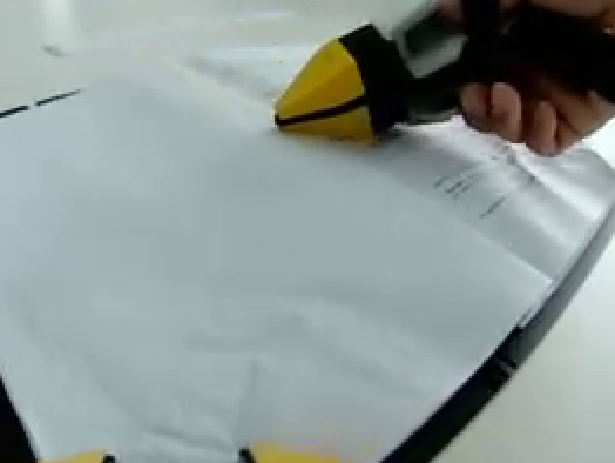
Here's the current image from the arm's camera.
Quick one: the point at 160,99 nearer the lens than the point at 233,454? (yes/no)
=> No
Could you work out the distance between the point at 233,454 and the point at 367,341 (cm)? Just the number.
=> 5.7
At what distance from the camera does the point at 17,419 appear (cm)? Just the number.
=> 11.8
